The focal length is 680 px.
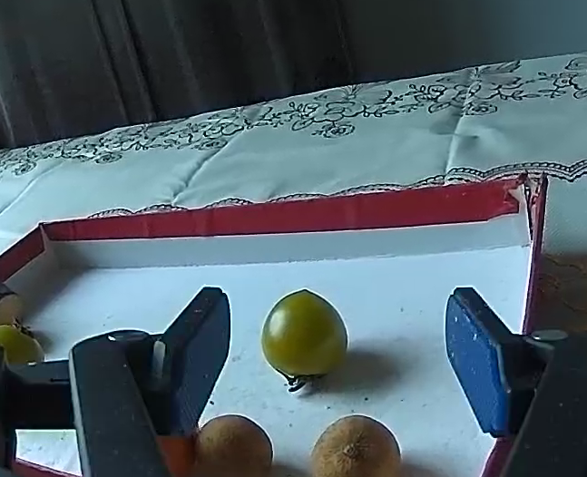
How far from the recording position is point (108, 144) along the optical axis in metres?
0.696

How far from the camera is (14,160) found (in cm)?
75.6

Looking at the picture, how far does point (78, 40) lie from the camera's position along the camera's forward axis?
97.3cm

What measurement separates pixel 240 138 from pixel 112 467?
0.539 metres

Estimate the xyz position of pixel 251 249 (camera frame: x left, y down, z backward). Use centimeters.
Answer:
(2.3, 0.6, -37.4)

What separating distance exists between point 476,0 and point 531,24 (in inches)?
4.42

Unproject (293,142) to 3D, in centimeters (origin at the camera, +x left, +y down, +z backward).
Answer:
(0.0, -7.8, -55.2)

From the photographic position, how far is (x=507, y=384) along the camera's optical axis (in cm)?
9.1

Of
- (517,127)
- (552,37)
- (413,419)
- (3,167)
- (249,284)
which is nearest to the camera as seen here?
(413,419)

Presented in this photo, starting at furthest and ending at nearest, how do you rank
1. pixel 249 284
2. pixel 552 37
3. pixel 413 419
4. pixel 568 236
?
pixel 552 37
pixel 249 284
pixel 568 236
pixel 413 419

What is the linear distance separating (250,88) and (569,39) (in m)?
0.607

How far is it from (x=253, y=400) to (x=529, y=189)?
156 millimetres

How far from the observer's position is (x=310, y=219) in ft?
1.164

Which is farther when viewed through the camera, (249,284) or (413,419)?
(249,284)

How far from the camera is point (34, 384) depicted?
92 mm

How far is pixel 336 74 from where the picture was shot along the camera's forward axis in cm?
141.3

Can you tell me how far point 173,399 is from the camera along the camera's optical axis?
9.7 centimetres

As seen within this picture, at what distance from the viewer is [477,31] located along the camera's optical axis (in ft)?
3.876

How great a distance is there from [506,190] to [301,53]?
111.1 cm

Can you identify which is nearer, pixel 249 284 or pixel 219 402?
pixel 219 402

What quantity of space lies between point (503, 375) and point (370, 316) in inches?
8.39

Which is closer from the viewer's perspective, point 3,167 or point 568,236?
point 568,236

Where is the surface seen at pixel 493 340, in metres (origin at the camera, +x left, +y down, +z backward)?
(-0.030, 0.016, -0.099)
